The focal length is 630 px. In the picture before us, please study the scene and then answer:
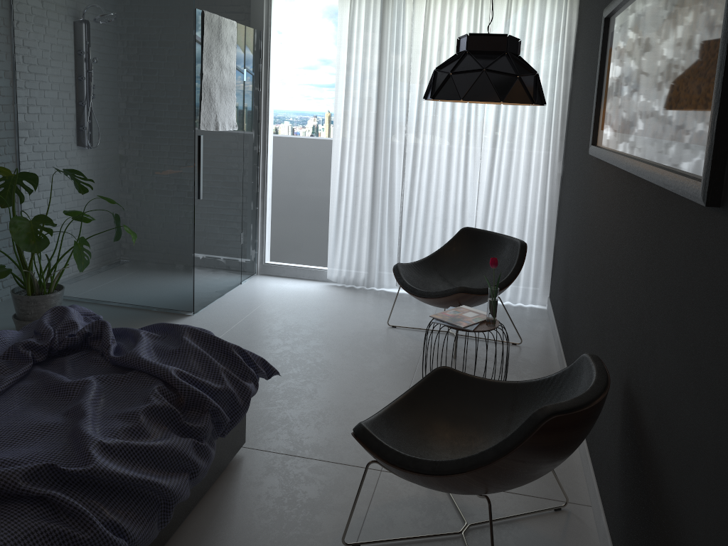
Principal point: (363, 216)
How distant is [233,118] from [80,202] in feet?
4.15

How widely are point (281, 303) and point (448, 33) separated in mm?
2454

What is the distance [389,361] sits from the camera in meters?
3.83

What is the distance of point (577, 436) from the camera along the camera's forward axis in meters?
1.88

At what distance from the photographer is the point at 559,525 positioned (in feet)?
7.76

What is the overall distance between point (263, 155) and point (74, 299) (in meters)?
1.89

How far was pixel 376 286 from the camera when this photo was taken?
5326 mm

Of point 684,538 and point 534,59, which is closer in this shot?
point 684,538

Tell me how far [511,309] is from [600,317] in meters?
2.28

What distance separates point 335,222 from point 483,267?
1.42 meters

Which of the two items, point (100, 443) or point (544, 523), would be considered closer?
point (100, 443)

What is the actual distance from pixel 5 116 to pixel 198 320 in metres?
1.99

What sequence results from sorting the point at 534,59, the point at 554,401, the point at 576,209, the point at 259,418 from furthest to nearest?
the point at 534,59 > the point at 576,209 > the point at 259,418 > the point at 554,401

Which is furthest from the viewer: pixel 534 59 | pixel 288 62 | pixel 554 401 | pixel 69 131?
pixel 288 62

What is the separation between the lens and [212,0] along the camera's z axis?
5383 millimetres

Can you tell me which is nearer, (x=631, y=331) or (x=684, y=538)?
(x=684, y=538)

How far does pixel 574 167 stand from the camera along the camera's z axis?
4.13 m

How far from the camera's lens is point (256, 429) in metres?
2.96

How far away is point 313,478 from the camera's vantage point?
259cm

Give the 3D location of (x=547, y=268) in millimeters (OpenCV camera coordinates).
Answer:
(1464, 410, 5004)

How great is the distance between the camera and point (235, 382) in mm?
2292

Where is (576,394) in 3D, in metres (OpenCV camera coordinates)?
(0.75, 0.63, 2.21)

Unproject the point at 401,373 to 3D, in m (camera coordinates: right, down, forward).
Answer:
(0.22, 0.91, 3.66)
